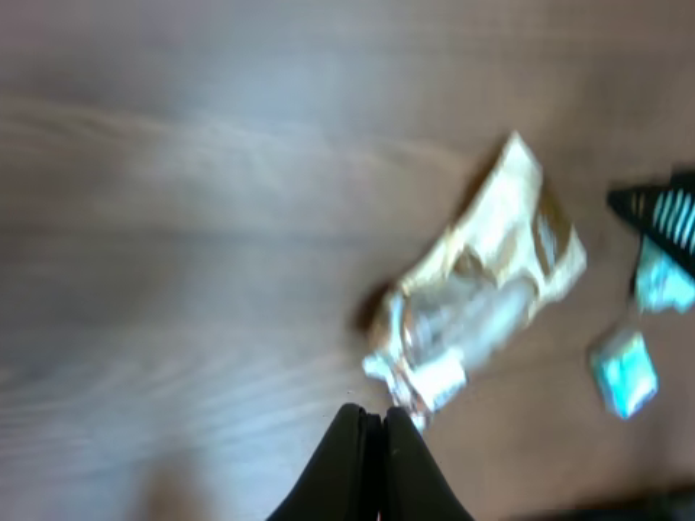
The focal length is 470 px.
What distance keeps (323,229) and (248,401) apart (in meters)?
0.141

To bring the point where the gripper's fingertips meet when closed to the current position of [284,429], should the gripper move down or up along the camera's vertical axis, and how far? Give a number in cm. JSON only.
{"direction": "down", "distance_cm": 9.8}

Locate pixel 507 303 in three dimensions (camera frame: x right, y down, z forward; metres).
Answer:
(0.127, 0.034, 0.366)

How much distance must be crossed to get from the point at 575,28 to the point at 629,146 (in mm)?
123

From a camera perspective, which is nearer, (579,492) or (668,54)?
(668,54)

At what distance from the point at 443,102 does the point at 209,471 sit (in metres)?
0.331

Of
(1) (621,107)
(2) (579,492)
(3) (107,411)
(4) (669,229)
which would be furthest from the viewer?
(2) (579,492)

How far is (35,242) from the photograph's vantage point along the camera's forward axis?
0.954 ft

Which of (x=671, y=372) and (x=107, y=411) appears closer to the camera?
(x=107, y=411)

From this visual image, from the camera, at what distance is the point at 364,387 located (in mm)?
385

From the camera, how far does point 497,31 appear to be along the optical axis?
1.176 feet

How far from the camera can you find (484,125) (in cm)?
37.1

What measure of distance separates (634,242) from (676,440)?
0.274 meters

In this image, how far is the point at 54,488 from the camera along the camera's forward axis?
32.4 centimetres

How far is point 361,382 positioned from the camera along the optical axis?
0.383m

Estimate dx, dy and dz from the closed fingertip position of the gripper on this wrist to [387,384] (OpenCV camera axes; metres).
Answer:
(0.029, 0.070, 0.297)

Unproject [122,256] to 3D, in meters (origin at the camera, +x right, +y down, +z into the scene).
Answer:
(-0.144, -0.002, 0.308)

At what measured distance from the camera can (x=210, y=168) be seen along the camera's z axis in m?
0.314

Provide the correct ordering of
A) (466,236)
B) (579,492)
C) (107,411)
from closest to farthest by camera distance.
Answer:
(107,411) < (466,236) < (579,492)

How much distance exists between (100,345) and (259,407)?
11.9 centimetres

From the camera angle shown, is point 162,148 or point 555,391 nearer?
point 162,148

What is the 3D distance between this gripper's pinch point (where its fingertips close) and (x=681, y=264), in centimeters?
25.5

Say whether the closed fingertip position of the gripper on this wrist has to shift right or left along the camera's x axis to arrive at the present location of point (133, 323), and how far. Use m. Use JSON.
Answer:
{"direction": "left", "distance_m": 0.145}

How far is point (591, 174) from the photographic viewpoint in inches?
16.38

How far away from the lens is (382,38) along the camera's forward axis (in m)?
0.332

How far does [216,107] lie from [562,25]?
0.940 ft

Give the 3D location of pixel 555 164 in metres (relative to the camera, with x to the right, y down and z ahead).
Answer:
(0.182, -0.084, 0.401)
